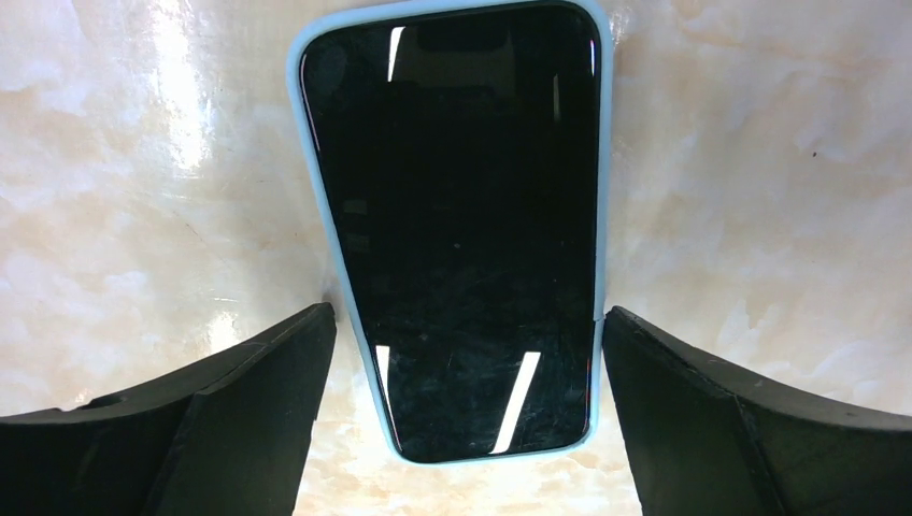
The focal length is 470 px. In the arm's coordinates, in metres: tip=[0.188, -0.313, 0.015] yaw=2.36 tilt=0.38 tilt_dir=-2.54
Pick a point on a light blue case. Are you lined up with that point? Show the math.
Light blue case: at (317, 29)
Spot straight below the gripper: (463, 318)
Offset right in the image: about -0.033 m
Offset up in the image: about 0.084 m
Image right, in the arm's axes = (cos(yaw), sin(yaw)) = (cos(2.36), sin(2.36)) = (-0.710, 0.704)
Image up, in the arm's axes = (-sin(yaw), cos(yaw)) = (-0.704, -0.710)
Move = offset right * image right + offset up * image up = -0.033 * (-0.710, 0.704) + 0.084 * (-0.704, -0.710) = (-0.036, -0.083) m
New position = tip + move = (0.188, -0.313) + (-0.036, -0.083) = (0.152, -0.396) m
Distance to move = sqrt((-0.036)^2 + (-0.083)^2) = 0.090 m
Lined up (within 0.02 m)? 0.090 >= 0.02, so no
